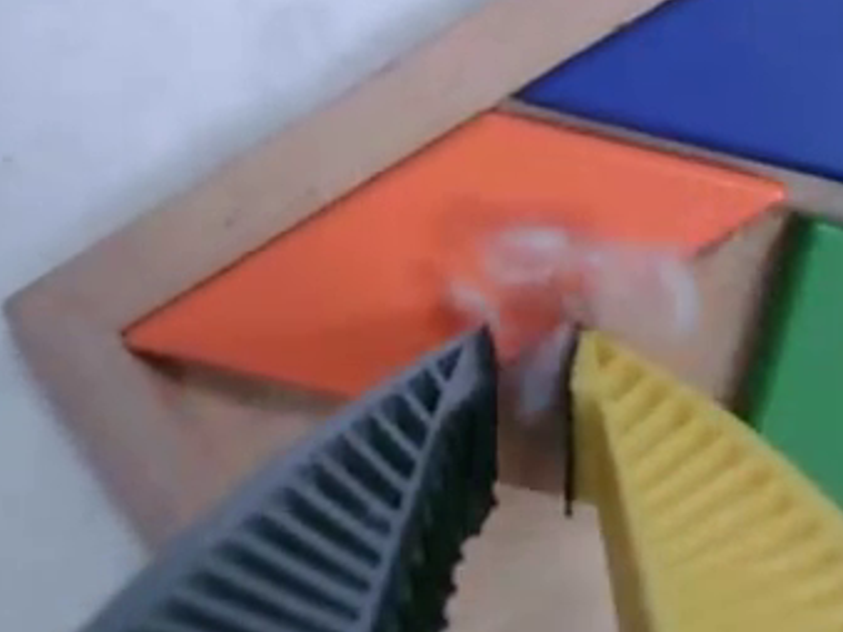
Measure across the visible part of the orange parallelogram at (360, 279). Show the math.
Real size ~ 5.9 cm
Edges: (173, 359), (663, 152)
Apparent size = sqrt((663 - 173)**2 + (359 - 152)**2) = 532 px
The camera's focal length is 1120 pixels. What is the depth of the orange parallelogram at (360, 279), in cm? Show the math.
Depth = focal length * real size / apparent size = 1120 * 5.9 / 532 = 12.4 cm
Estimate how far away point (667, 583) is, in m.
0.09
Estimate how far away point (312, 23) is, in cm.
13.0
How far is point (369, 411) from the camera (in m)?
0.11
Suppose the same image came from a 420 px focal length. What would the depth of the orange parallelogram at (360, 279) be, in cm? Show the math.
Depth = focal length * real size / apparent size = 420 * 5.9 / 532 = 4.7 cm
